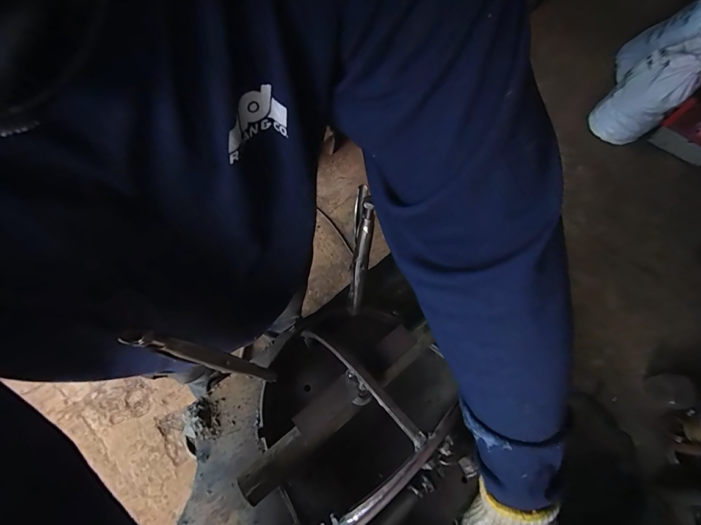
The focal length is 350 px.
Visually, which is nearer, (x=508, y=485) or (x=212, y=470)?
(x=508, y=485)

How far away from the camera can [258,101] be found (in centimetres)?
19.5

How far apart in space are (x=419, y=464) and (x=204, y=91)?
0.31m

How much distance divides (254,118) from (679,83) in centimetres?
204.7

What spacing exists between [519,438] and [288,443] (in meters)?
0.21

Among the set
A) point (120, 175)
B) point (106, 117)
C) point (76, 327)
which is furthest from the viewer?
point (76, 327)

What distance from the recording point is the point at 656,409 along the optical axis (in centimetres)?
124.9

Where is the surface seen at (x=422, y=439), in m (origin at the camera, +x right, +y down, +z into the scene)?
(0.063, 0.156, 0.306)

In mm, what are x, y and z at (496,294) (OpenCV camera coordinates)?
(95, 21, 228)

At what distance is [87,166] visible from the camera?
178 mm

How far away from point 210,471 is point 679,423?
1.55m

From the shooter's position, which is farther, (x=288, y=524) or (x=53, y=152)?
(x=288, y=524)

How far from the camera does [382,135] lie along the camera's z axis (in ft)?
0.68

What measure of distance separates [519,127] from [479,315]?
12.6 centimetres

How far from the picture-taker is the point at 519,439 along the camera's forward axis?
0.27 meters

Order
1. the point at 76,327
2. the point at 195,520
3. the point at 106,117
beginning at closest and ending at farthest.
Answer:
the point at 106,117 < the point at 76,327 < the point at 195,520

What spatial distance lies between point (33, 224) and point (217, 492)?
31.7 cm

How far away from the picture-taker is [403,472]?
29.1 centimetres

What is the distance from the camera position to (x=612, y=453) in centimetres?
44.6

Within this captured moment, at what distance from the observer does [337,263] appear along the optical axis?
4.588 ft

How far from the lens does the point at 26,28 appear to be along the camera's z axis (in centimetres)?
11.0

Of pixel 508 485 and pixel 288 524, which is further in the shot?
pixel 288 524

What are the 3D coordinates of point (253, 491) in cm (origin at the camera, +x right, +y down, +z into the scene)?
(-9.2, 21.8, 33.2)
